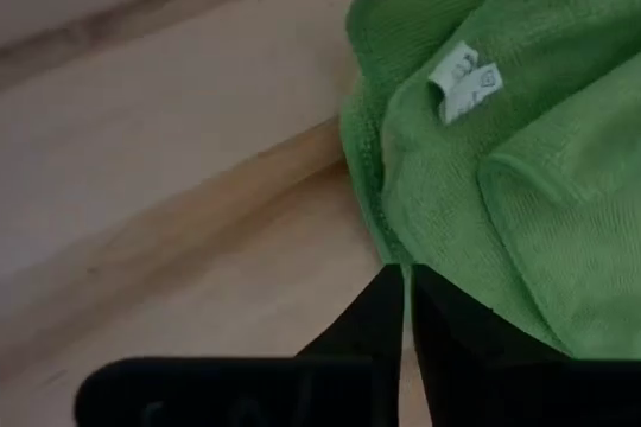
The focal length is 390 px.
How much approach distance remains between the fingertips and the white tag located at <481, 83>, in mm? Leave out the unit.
40
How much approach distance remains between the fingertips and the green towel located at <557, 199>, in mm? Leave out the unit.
30
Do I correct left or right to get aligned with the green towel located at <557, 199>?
right
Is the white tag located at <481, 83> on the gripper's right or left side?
right
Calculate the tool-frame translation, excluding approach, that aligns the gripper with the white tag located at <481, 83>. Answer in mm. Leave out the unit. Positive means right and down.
26, -54
